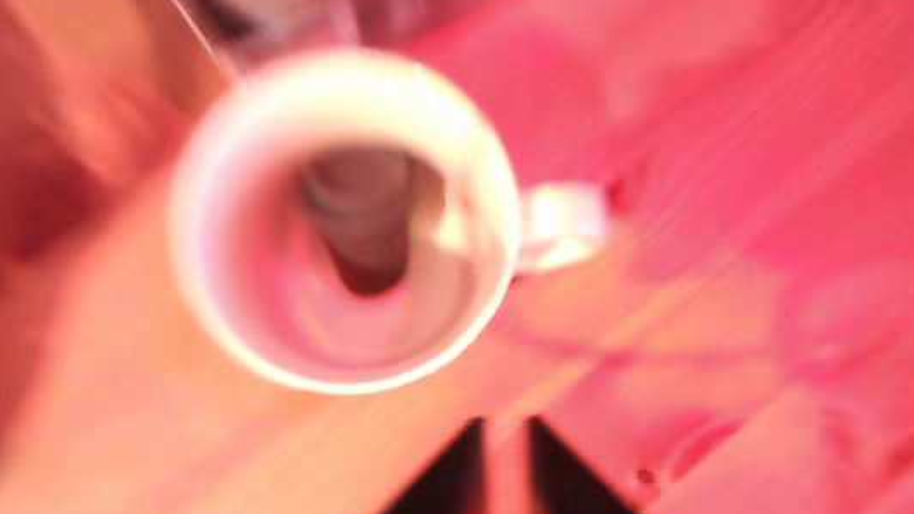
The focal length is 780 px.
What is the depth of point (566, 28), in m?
0.281
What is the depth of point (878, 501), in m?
0.265
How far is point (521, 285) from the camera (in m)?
0.268
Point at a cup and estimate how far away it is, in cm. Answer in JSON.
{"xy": [262, 287], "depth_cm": 22.8}
